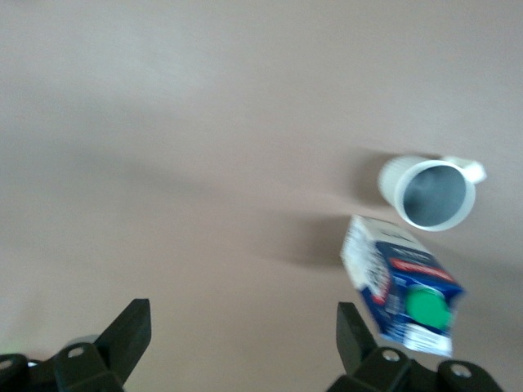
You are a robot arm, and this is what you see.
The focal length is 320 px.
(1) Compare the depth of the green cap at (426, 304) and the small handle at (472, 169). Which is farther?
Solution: The small handle is the farther one.
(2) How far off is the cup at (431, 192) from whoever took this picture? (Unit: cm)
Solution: The cup at (431, 192) sits about 45.1 cm away.
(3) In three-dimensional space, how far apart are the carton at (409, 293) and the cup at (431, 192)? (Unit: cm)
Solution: Best guess: 21.2 cm.
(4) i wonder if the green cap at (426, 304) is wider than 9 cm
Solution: No.
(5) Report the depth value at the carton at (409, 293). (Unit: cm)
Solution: It's about 29.4 cm away.
